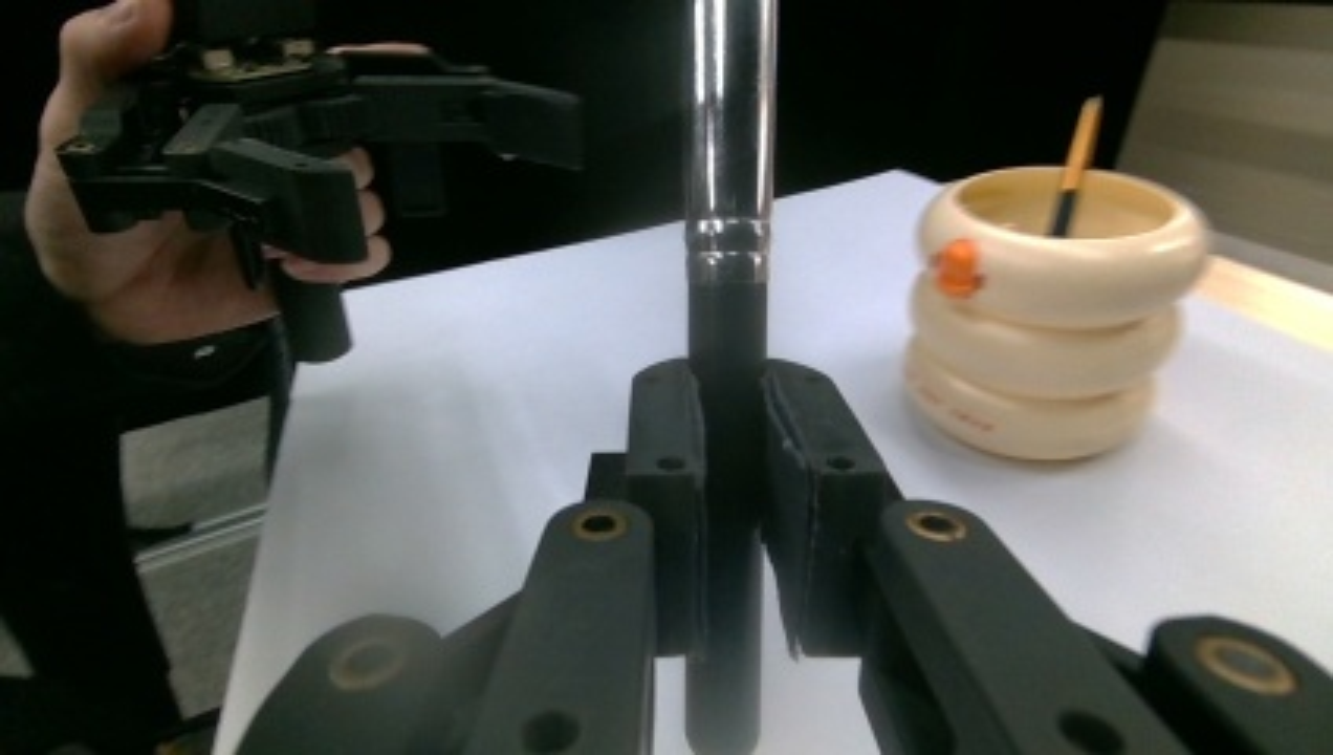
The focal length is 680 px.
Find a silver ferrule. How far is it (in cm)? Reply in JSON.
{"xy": [715, 196], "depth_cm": 8.4}
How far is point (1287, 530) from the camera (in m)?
0.244
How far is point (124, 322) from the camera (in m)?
0.253
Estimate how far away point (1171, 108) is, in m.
1.325
